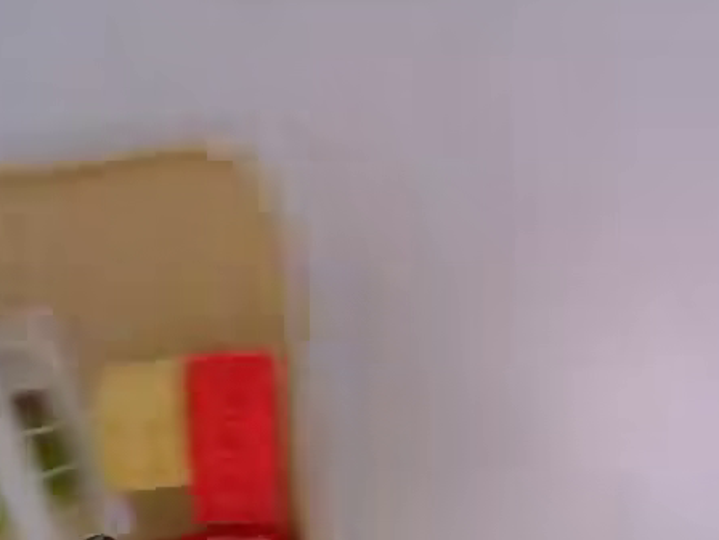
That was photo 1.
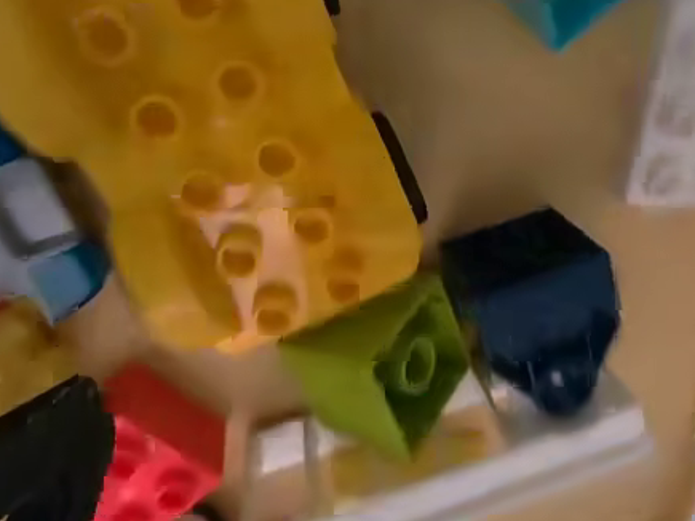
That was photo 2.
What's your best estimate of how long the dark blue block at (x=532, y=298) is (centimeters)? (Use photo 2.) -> I'd put the dark blue block at (x=532, y=298) at 5.0 centimetres.
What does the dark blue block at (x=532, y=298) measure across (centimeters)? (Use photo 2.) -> Looks like 3.5 centimetres.
